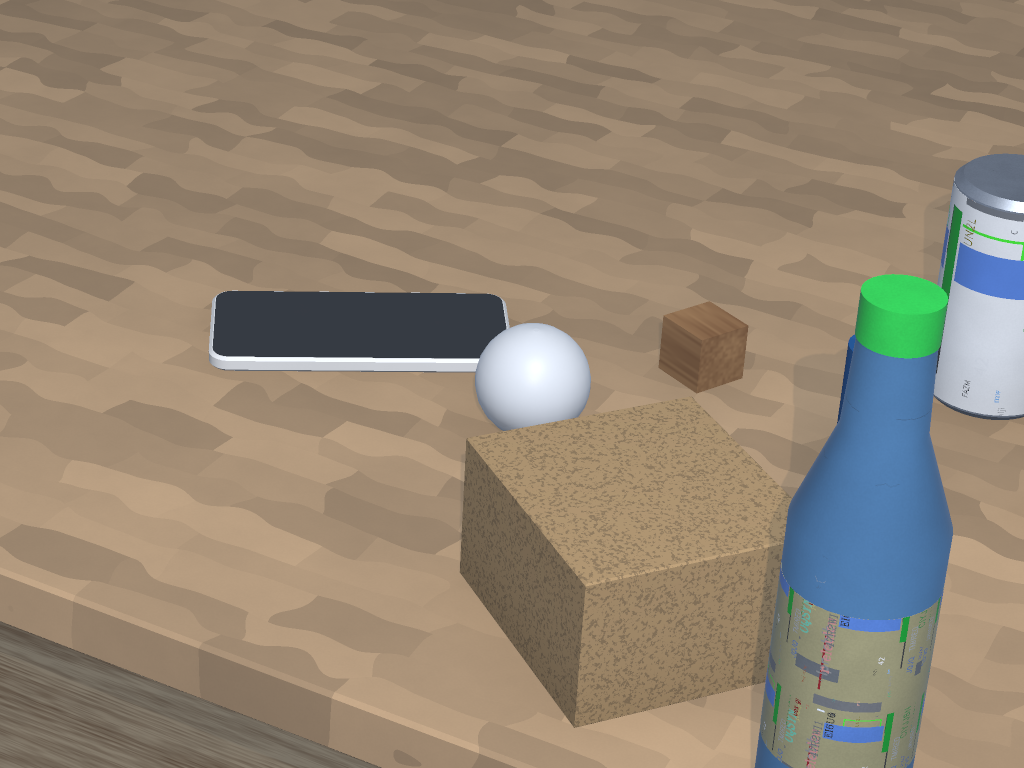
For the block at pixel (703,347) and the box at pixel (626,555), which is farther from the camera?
The block
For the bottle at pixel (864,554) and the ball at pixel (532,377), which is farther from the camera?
The ball
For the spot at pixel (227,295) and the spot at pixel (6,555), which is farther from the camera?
The spot at pixel (227,295)
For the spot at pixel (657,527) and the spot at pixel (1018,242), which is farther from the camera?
The spot at pixel (1018,242)
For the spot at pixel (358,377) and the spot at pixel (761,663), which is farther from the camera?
The spot at pixel (358,377)
